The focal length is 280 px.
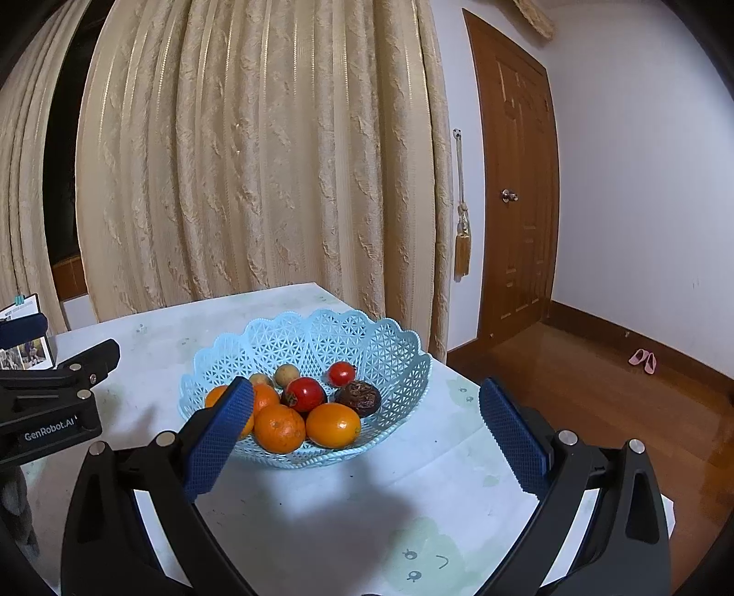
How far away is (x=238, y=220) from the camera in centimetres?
67.7

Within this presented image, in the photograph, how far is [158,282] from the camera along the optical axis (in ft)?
1.872

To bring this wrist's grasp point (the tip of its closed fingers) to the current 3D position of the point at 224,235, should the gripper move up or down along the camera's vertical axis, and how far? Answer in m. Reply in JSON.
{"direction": "up", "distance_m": 0.223}

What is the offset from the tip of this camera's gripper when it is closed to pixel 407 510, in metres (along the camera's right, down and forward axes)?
(0.026, 0.098, 0.014)

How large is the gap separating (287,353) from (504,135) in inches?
62.17

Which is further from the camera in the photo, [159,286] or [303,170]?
[303,170]

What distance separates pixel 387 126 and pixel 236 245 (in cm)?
60.5

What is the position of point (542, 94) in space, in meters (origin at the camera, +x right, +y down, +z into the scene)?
(1.306, -1.520, 1.344)

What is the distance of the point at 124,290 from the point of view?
0.572 m

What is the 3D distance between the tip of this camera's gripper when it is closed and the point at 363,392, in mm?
107

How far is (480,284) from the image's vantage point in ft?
4.559

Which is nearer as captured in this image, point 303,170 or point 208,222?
point 208,222

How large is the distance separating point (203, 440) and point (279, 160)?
32.40 inches

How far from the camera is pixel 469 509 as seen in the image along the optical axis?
137 mm

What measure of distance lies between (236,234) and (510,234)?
55.53 inches

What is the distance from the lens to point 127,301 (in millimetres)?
585

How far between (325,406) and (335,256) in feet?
2.184

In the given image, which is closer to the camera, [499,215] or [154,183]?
[154,183]

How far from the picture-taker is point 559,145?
1.533 meters

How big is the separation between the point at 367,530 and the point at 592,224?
2259 mm

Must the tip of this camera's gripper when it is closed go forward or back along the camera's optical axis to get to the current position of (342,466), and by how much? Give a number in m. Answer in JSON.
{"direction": "forward", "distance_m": 0.053}

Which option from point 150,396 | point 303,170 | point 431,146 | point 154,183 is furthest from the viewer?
point 431,146

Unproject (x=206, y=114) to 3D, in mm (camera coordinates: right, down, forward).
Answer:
(-448, -526, 575)

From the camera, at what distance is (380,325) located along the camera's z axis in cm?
29.5

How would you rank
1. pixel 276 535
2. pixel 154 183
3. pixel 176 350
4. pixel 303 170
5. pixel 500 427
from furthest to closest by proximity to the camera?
1. pixel 303 170
2. pixel 154 183
3. pixel 176 350
4. pixel 276 535
5. pixel 500 427

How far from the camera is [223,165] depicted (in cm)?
64.1

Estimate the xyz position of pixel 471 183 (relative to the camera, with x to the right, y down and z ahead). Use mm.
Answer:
(502, -552, 1175)
